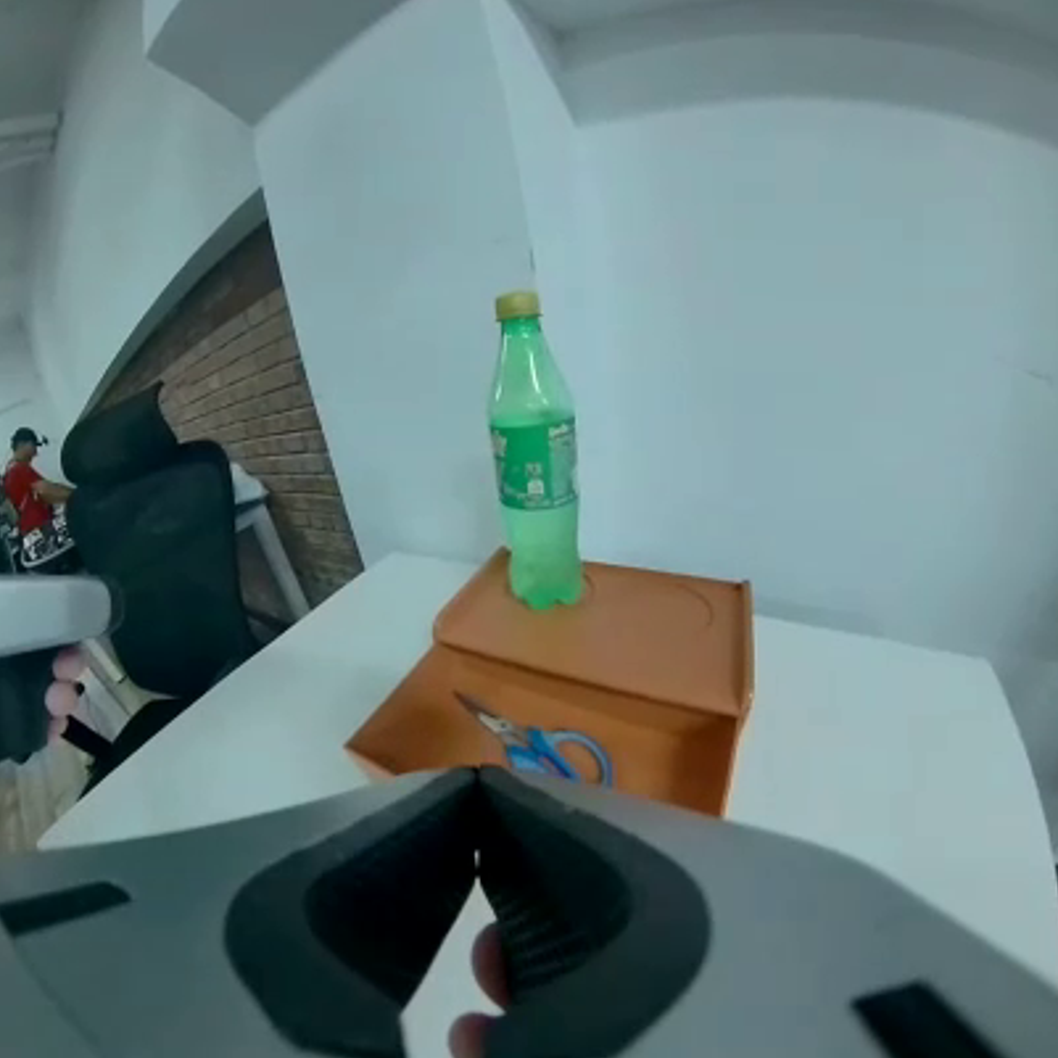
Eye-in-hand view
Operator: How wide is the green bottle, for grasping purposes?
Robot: around 5.8 cm
